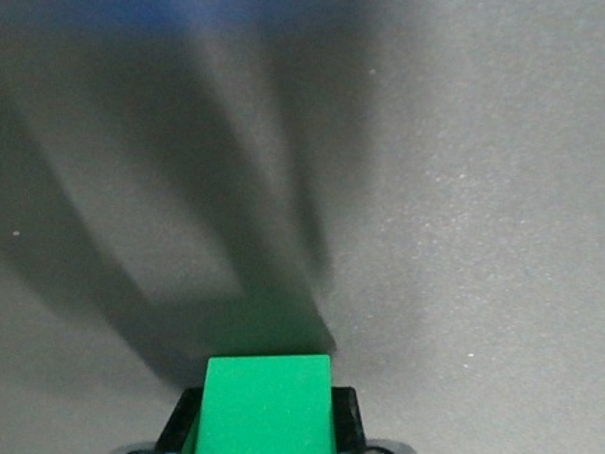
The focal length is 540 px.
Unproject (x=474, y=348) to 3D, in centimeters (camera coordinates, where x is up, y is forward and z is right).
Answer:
(-3.6, 15.8, 5.1)

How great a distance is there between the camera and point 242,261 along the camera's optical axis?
13.5cm

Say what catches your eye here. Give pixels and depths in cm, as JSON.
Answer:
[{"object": "small bright green cube", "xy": [264, 430], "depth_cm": 13.4}]

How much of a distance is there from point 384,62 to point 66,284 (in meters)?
0.093

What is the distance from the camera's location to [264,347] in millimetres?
153

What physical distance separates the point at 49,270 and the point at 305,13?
8.6 centimetres

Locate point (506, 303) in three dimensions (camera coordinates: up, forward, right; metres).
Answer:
(-0.021, 0.148, 0.056)

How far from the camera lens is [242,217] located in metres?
0.127

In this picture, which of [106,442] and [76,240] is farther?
[106,442]

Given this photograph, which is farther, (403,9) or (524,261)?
(524,261)

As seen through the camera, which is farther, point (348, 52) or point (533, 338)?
point (533, 338)

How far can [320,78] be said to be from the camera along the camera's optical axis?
4.30 inches

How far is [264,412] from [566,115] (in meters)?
0.101

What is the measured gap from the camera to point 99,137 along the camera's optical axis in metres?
0.113

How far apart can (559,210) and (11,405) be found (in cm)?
16.3

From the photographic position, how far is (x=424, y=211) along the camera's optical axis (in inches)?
5.07

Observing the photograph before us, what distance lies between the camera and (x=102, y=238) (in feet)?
0.420

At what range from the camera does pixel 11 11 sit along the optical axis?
0.099 m
